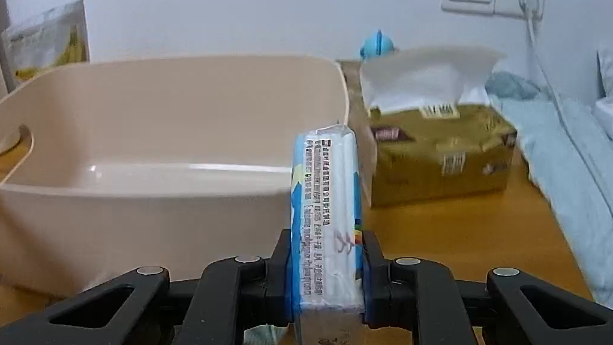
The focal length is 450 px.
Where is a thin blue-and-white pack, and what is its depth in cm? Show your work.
Position in the image: (326, 225)
Opposite edges: (291, 244), (360, 242)
Span in the image = √((360 − 291)² + (244 − 242)²) = 69 px
Physical span ≈ 1.7 cm
Distance = focal length × physical span ÷ span in the image = 450 × 1.7 ÷ 69 = 11.1 cm
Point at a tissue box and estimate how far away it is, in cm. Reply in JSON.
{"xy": [440, 144], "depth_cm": 36.6}
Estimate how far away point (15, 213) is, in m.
0.222
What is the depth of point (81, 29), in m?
0.528
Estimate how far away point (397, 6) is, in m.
0.666
